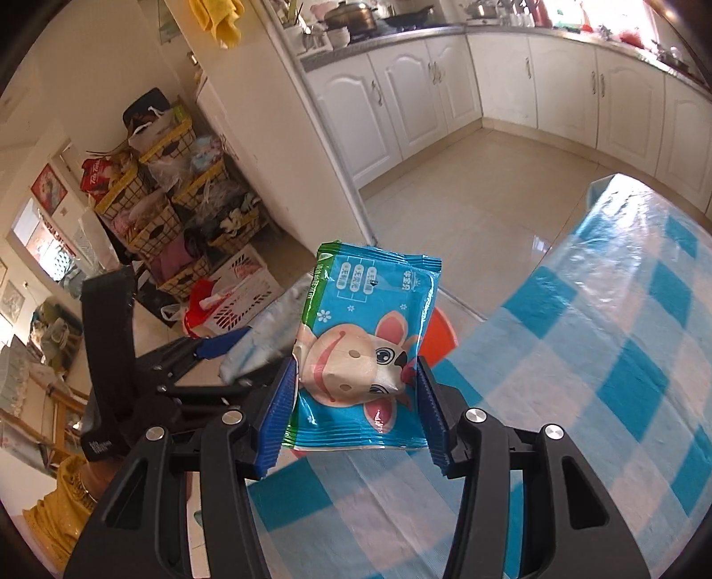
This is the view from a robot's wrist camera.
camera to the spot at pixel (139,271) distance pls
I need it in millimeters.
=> 1173 mm
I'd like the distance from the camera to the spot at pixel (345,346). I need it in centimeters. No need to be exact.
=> 12 cm
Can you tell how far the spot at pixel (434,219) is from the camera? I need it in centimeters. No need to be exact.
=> 113 cm
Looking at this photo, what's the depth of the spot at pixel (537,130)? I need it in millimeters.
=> 1200 mm
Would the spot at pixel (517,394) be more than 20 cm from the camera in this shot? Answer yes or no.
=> no
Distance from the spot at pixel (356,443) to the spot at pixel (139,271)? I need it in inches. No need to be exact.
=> 64 in
